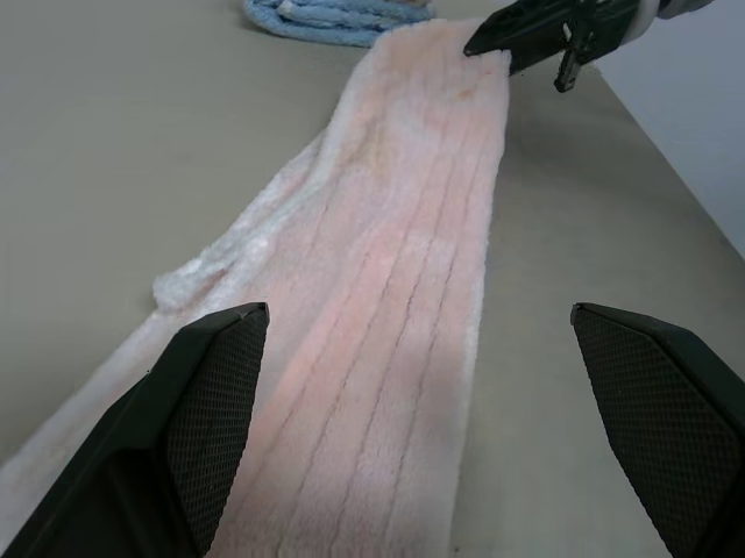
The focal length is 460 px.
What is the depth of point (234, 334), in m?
0.082
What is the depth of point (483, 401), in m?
0.158
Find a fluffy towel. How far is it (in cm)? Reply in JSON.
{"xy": [361, 244], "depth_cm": 19.0}
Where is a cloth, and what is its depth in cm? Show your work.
Pixel: (338, 22)
Edges: (256, 23), (410, 23)
Apparent size = 410 - 256 = 154 px
Actual size ≈ 13.7 cm
Distance = focal length × actual size / apparent size = 460 × 13.7 / 154 = 40.9 cm
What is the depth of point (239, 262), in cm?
17.1
